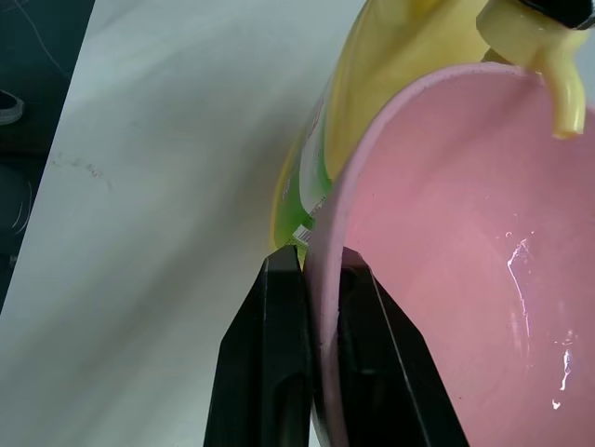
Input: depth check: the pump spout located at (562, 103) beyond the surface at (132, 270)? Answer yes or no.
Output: no
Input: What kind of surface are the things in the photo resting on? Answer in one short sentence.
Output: They are on a smooth, pale white or light grey surface.
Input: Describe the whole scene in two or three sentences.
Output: A black gripper has its two fingers on either side of the rim of a shiny pink bowl, above a pale tabletop. Behind the bowl is a yellow bottle with a green and white label, and a pale yellow pump nozzle hangs over the bowl. A dark floor area shows past the table's edge on the left.
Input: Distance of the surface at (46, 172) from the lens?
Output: 248 mm
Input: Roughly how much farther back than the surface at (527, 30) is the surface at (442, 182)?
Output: 38 mm
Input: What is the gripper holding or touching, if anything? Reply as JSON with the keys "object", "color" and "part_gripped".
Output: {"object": "bowl", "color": "pink", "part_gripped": "rim"}
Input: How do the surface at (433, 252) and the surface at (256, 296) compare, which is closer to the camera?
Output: the surface at (256, 296)
